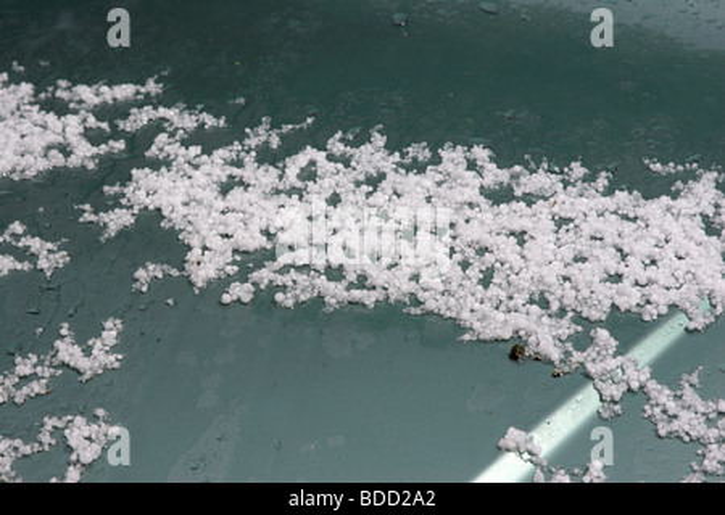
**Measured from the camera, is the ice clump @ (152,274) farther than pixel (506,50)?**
No.

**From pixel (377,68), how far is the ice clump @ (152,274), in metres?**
0.272

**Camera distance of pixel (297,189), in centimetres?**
90.0

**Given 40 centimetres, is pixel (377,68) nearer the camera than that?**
No.

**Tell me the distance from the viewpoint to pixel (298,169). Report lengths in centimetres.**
91.0

